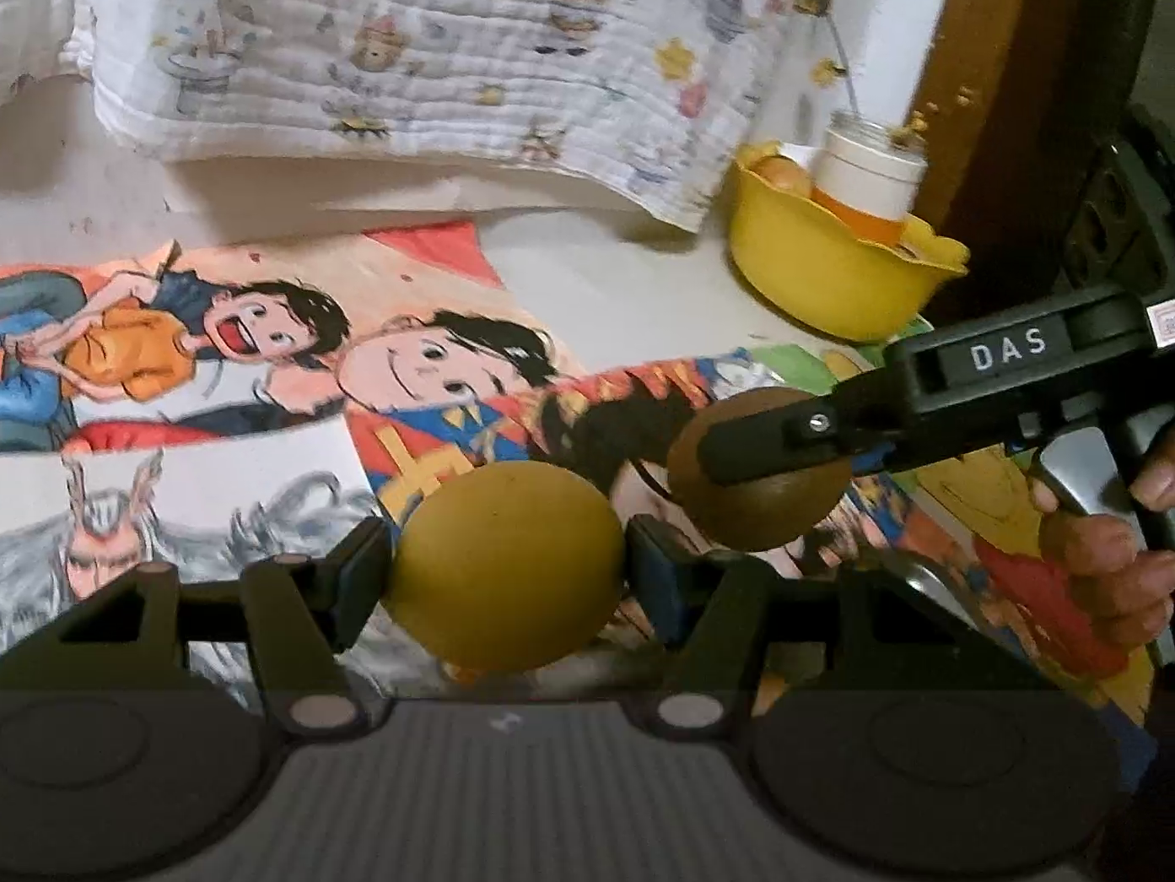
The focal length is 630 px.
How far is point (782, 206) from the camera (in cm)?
39.4
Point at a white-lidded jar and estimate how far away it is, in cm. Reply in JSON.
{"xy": [873, 165], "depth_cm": 37.1}
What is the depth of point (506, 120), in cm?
35.9
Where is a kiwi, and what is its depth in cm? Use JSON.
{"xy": [755, 498], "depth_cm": 18.5}
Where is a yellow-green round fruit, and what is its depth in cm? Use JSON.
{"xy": [506, 565], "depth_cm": 13.4}
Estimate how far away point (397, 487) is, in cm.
24.8
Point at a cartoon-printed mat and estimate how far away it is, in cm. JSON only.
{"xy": [148, 401], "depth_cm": 25.2}
